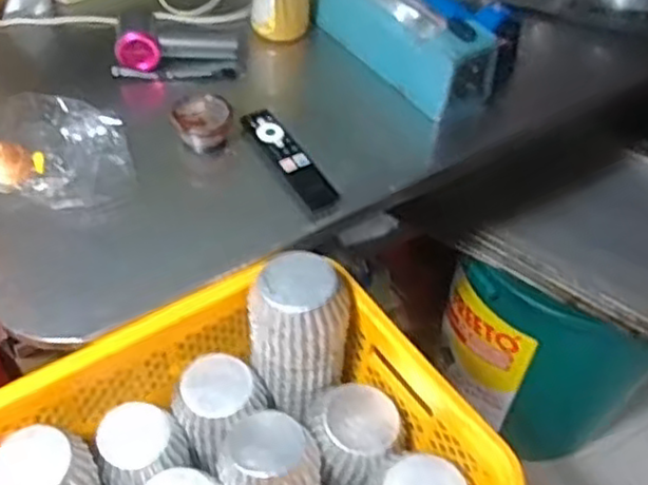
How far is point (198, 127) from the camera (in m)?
0.867
